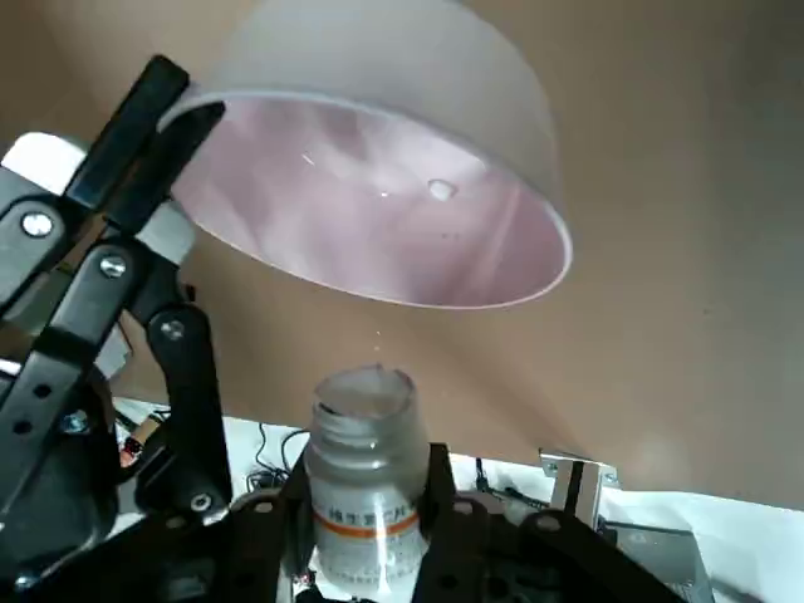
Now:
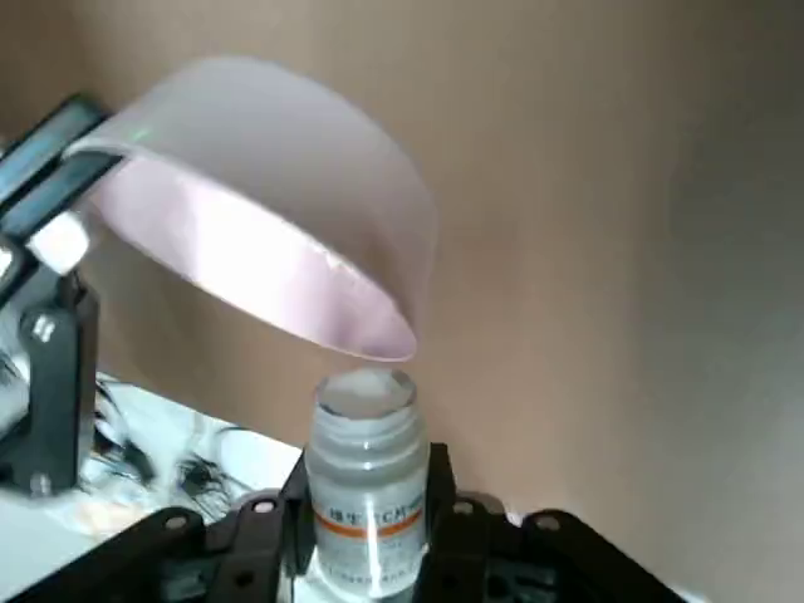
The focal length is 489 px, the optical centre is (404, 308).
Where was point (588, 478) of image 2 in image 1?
[679, 413]
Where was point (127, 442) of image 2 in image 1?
hidden
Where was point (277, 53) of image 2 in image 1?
hidden
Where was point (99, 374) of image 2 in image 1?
[154, 405]
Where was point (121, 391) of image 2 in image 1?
hidden
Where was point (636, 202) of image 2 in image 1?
[702, 109]
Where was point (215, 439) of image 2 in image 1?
[283, 445]
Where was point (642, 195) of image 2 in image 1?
[708, 99]
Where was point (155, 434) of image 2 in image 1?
hidden
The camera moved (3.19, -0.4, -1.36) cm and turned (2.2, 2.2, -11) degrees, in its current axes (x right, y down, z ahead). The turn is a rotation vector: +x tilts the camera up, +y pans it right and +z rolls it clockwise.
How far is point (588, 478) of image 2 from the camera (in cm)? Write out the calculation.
In image 1: (679, 413)
Lens distortion: small
Without the rotation = (679, 413) rotated by (-2.2, -2.2, 11) degrees = (631, 479)
Parallax in x = 631 − 588 = 43 px
Pixels from centre = 631 − 404 = 227 px
Depth = (focal length × move right − pixels from centre × move ahead) ÷ parallax = (489 × 3.19 − 227 × (-1.36)) ÷ 43 = (1559.91 − (-308.72)) ÷ 43 = 1868.63 ÷ 43 = 43.5 cm
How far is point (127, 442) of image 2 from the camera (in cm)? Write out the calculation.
In image 1: hidden, so can't triangulate
Estimated depth ≈ 102.9 cm
